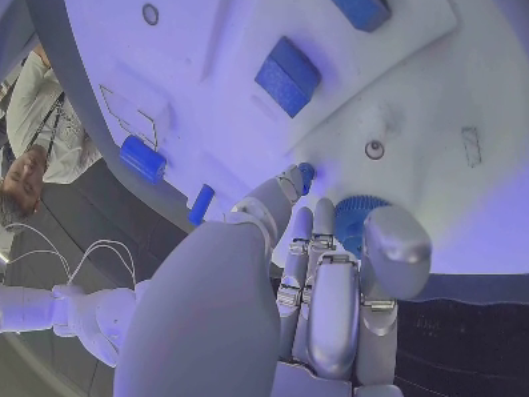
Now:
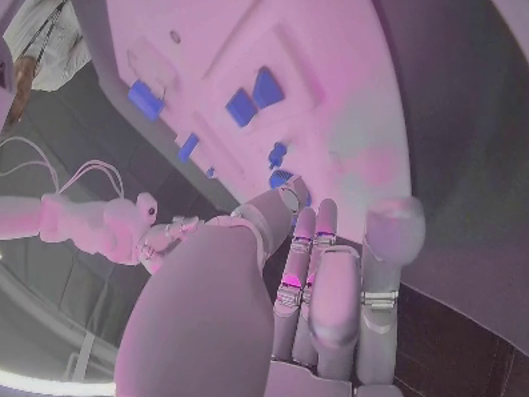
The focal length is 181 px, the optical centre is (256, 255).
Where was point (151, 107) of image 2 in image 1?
[149, 167]
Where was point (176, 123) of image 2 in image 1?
[182, 179]
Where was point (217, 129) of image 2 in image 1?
[238, 166]
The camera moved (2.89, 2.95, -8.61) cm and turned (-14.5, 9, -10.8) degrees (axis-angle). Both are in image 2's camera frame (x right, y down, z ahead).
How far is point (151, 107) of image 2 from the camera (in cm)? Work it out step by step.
Match in image 1: (149, 167)
Lens distortion: too large to triangulate
Depth ≈ 23.5 cm
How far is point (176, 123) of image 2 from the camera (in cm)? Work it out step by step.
Match in image 1: (182, 179)
Lens distortion: too large to triangulate
Depth ≈ 29.0 cm
